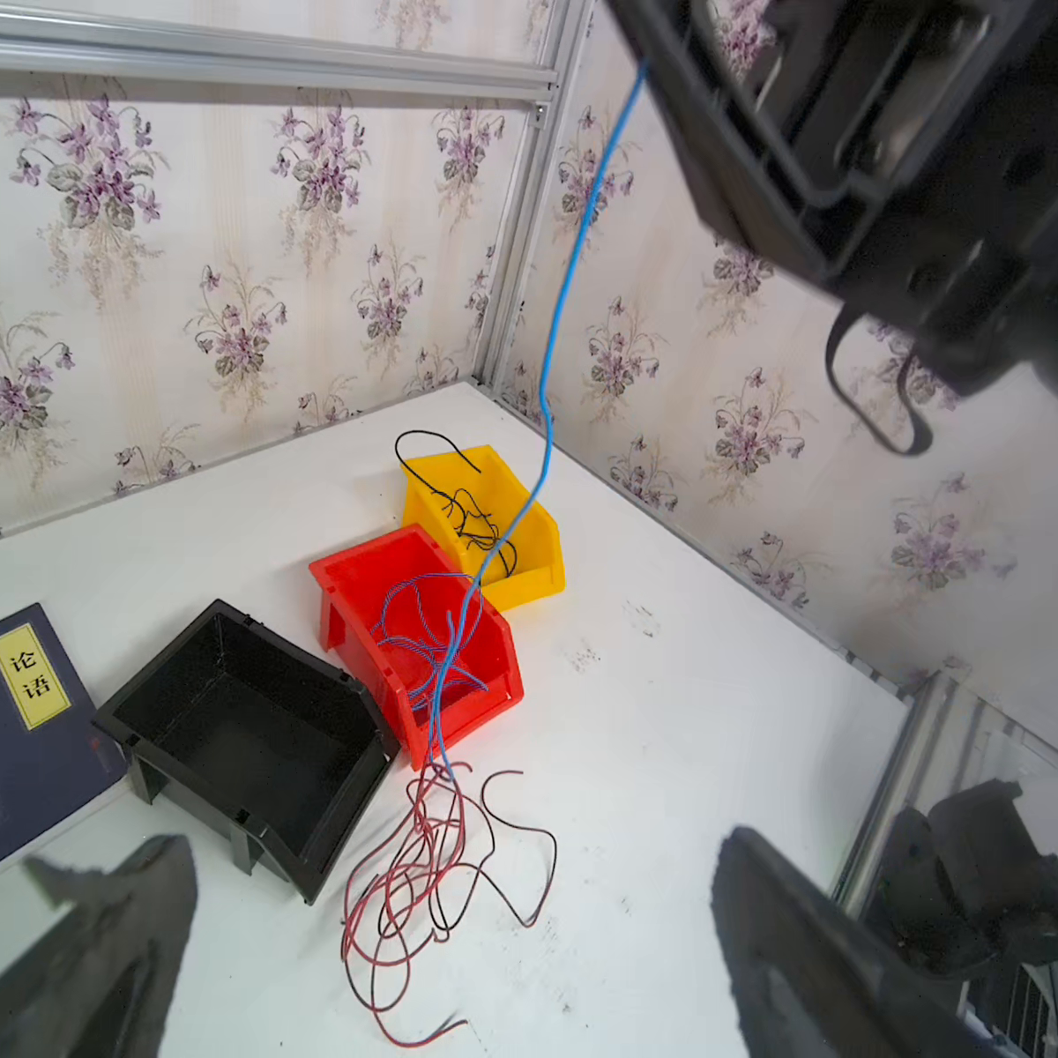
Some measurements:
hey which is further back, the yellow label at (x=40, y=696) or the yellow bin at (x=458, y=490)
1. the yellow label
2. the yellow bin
2.
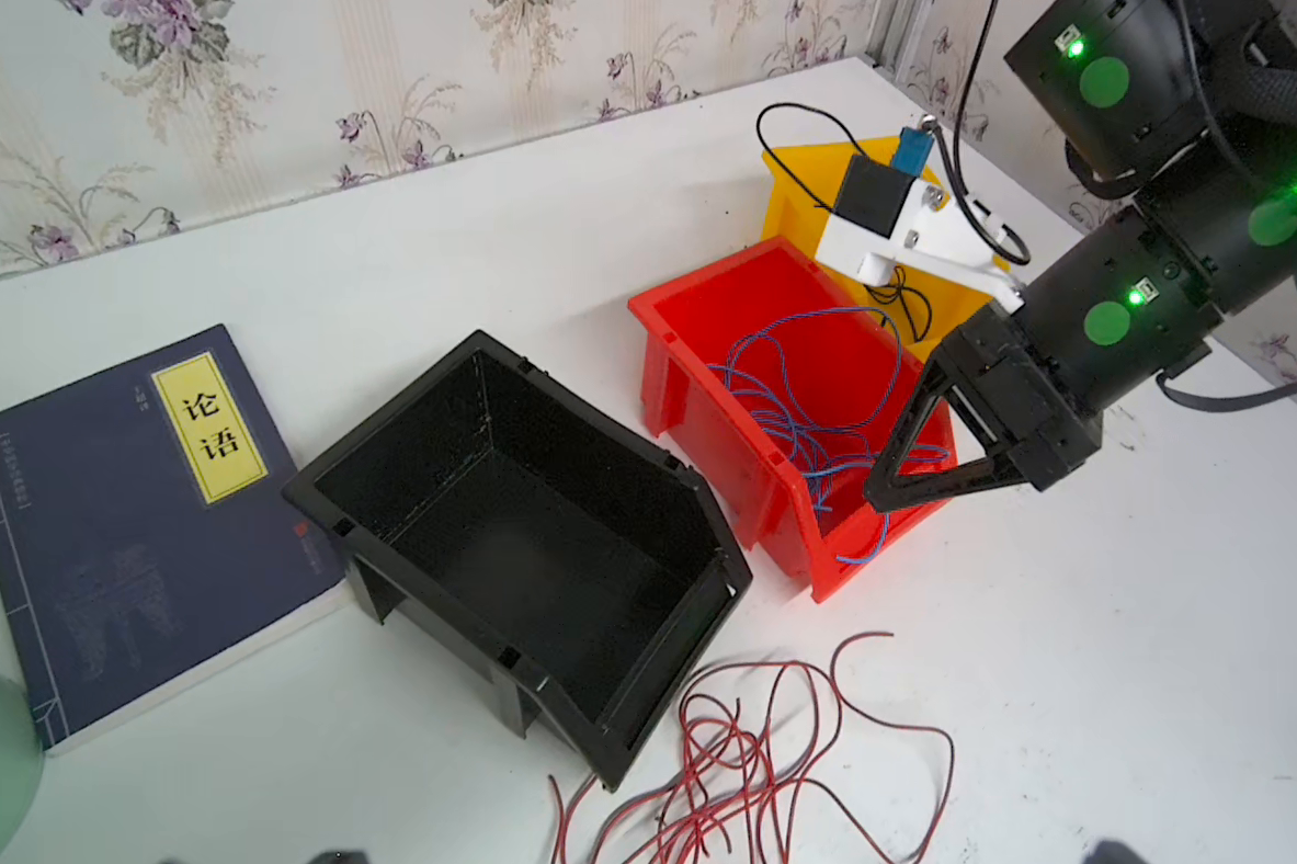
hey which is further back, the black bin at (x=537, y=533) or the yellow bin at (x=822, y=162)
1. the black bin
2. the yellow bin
2.
